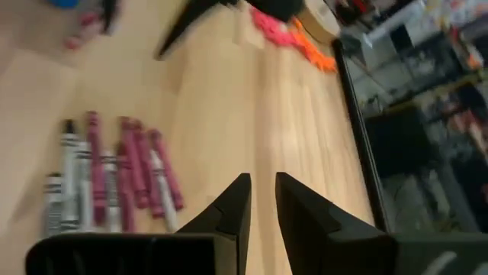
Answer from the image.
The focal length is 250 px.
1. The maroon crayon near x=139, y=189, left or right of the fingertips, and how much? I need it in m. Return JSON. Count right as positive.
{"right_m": -0.096}
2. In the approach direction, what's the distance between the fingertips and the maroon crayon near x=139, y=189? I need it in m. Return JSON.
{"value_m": 0.081}
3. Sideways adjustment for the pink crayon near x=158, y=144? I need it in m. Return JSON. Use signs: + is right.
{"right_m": -0.090}
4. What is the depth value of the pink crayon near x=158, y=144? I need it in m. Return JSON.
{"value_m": 0.232}
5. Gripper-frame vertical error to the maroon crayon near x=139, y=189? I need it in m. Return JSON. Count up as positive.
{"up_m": -0.056}
